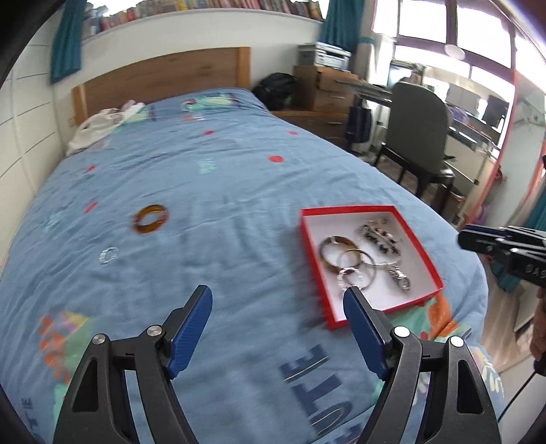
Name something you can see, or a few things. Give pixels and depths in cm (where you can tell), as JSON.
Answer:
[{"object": "amber bangle", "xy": [150, 219]}, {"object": "small silvery ring", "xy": [108, 255]}, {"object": "blue bedspread", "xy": [212, 178], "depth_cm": 49.5}]

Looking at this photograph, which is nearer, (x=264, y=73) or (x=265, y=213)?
(x=265, y=213)

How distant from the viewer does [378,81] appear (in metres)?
1.494

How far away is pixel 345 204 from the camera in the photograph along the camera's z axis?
43.8cm

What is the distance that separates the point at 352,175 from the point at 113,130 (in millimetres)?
1342

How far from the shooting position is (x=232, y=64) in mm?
1305

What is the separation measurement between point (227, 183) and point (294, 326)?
359mm

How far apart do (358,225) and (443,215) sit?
1.334 meters

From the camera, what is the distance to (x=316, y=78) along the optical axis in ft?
4.488

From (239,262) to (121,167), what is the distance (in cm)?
58.4

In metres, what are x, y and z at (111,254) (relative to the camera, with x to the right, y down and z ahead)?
(-0.308, 0.040, 0.299)

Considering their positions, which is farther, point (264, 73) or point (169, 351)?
point (264, 73)

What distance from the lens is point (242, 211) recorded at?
39.9 cm

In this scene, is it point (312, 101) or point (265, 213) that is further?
point (312, 101)

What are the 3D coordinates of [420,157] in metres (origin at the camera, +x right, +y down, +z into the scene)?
(0.771, -0.401, 0.888)

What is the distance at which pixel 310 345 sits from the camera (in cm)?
23.2

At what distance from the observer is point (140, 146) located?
69.3 cm

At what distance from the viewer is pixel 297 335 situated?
24.0 cm
